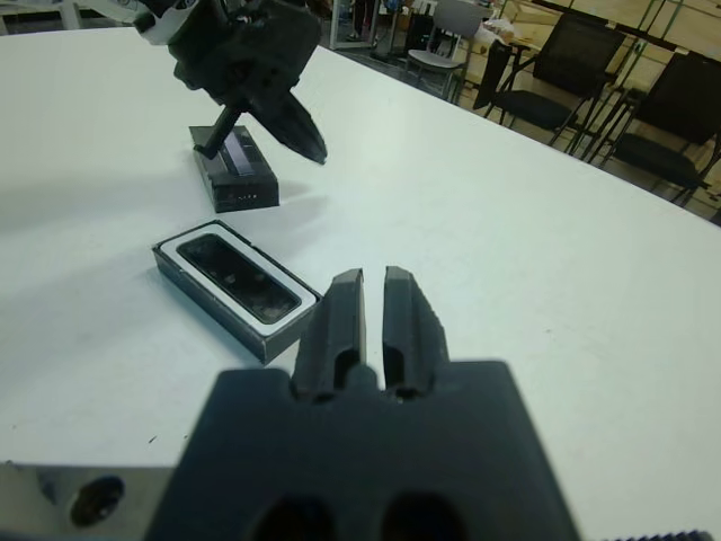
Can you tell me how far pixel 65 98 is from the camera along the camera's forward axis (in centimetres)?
36.6

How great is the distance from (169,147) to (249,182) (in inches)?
5.20

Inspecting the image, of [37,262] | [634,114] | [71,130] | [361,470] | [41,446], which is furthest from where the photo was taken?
[634,114]

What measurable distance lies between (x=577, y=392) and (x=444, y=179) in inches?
10.81

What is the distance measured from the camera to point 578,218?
1.307ft

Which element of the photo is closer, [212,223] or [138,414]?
[138,414]

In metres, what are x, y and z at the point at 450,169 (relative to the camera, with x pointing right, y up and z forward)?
(0.099, 0.152, 0.424)

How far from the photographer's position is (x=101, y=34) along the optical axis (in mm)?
541

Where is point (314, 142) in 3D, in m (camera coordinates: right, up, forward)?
(-0.050, 0.128, 0.290)

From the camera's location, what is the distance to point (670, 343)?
27.5cm

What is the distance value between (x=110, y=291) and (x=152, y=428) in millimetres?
99

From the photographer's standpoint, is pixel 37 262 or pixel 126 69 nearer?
pixel 37 262

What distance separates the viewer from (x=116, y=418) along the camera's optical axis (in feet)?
0.52

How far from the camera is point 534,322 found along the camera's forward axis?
0.856 feet

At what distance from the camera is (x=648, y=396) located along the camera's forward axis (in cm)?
23.2

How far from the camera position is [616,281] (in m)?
0.32

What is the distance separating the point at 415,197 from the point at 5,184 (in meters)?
0.35

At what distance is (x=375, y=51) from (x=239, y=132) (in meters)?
3.77

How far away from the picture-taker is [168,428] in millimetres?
160

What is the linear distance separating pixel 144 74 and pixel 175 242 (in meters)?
0.39

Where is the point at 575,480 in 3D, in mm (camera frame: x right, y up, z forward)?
(111, -105, 182)

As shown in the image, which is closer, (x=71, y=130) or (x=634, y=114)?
(x=71, y=130)

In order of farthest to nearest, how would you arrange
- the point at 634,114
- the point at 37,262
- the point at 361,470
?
1. the point at 634,114
2. the point at 37,262
3. the point at 361,470
